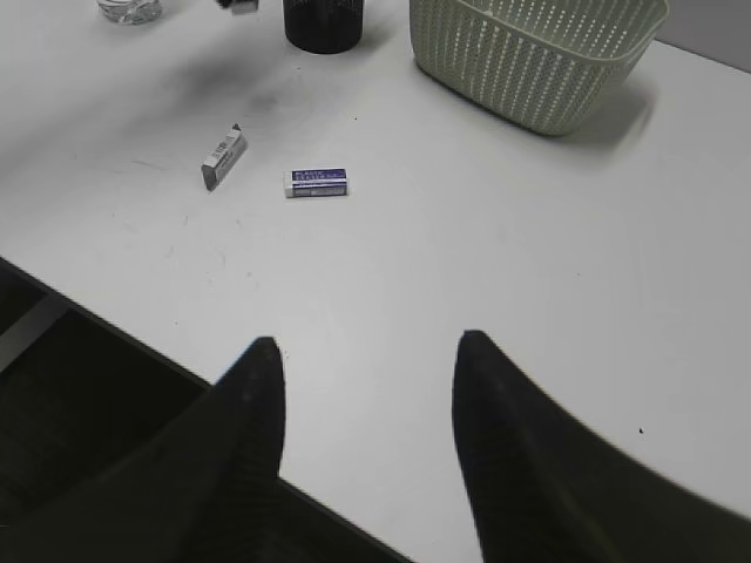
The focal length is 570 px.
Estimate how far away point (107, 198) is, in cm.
42.7
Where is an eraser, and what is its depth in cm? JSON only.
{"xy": [230, 149], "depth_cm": 44.7}
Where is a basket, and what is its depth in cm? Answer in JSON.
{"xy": [538, 61], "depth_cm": 44.6}
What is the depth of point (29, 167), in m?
0.44
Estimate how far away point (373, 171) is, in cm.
46.3
